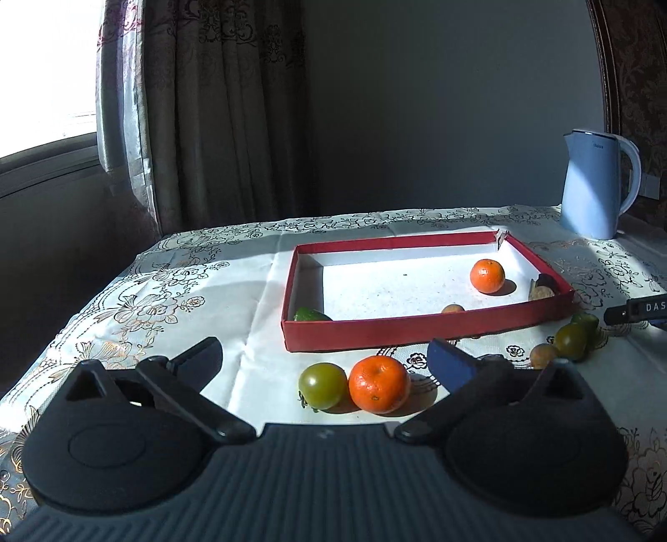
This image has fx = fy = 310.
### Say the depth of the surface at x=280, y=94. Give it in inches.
42.3 inches

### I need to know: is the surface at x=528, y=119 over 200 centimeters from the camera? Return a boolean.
false

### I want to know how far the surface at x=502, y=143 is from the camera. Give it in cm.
112.4 centimeters

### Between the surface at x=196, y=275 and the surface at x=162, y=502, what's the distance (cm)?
44.2 centimeters

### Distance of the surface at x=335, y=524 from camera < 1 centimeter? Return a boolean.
false

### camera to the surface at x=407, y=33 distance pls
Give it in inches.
40.7 inches

